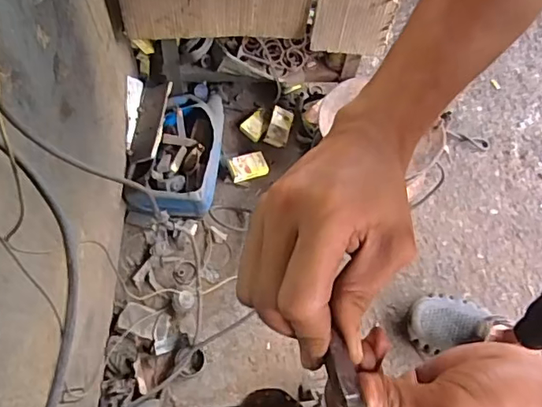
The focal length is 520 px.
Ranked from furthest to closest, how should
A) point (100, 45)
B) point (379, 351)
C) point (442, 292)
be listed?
1. point (442, 292)
2. point (100, 45)
3. point (379, 351)

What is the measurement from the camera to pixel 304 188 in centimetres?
24.4

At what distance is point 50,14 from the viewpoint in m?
0.75

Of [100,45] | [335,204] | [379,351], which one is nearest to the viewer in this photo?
[335,204]

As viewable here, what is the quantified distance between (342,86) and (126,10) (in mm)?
533

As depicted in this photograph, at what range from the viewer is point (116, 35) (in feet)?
3.62

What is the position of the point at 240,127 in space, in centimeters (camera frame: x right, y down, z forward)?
(-7.7, -19.9, 132.2)

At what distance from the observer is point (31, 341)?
741 mm

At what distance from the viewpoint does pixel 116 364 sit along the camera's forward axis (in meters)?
1.08

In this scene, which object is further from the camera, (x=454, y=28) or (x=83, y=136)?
(x=83, y=136)

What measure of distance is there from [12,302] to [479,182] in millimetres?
1094

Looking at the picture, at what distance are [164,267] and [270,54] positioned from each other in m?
0.56

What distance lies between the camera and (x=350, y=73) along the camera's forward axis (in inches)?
48.91

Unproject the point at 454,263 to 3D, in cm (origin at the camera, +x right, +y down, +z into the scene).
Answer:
(42.7, 13.3, 124.1)

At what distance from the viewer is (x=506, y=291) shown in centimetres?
121.9

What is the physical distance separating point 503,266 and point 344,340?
3.661ft

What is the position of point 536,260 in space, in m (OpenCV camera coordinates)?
(0.629, 0.128, 1.255)

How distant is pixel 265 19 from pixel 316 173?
2.904 feet

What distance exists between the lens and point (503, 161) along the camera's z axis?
1373 millimetres

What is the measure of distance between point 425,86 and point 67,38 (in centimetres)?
68.3

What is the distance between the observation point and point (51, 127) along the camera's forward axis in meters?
0.78

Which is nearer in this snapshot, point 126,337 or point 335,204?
point 335,204

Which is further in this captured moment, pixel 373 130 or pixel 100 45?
pixel 100 45
